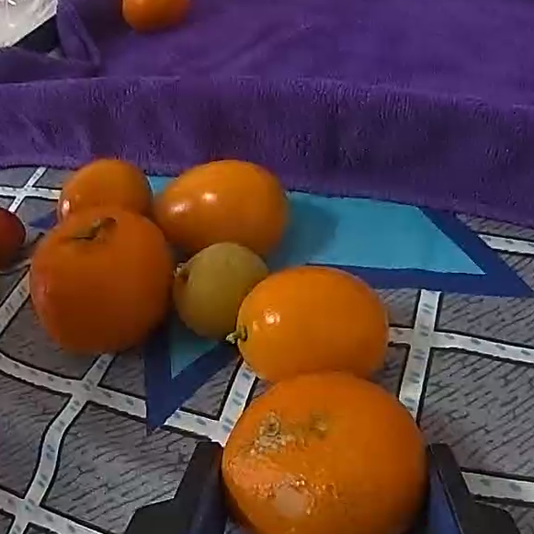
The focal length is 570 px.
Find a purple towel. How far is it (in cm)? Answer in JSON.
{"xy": [431, 73], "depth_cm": 22.9}
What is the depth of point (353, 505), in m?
0.096
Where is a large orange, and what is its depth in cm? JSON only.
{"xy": [323, 459], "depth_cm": 9.8}
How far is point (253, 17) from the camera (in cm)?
28.5
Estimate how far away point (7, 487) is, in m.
0.127
